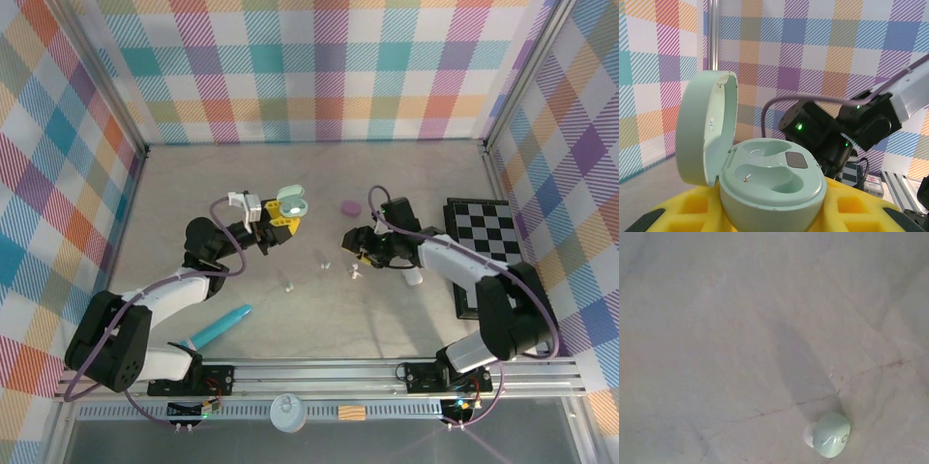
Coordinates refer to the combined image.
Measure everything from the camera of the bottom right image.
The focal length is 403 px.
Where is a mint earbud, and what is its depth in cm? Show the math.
Pixel: (829, 435)
Opposite edges: (813, 449), (845, 417)
Size in the image = √((845 - 813)² + (449 - 417)²) = 45 px
Actual size ≈ 2.1 cm
Depth = focal length × actual size / size in the image = 403 × 2.1 / 45 = 18.8 cm
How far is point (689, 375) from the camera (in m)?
0.28
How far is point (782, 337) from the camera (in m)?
0.20
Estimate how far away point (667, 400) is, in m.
0.31
